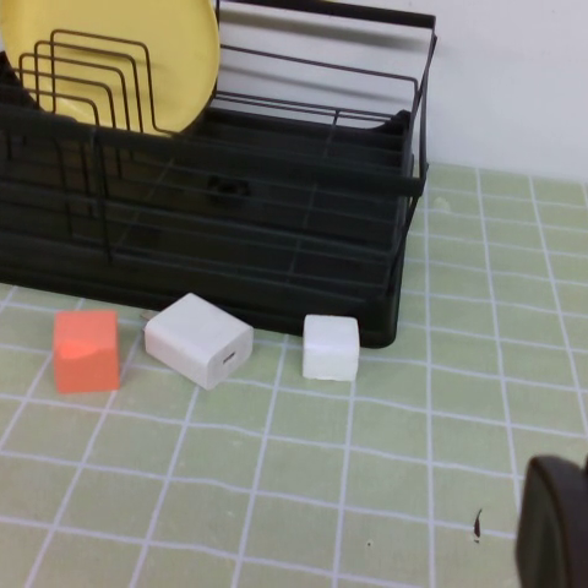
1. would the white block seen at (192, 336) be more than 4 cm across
Yes
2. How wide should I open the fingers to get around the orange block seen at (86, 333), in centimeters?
3.6 cm
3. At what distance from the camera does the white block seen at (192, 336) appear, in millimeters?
470 mm
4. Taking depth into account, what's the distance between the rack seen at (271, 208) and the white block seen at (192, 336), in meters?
0.176 m
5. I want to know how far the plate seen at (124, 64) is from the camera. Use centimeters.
64.7 cm
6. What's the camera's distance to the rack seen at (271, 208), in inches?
23.9 in
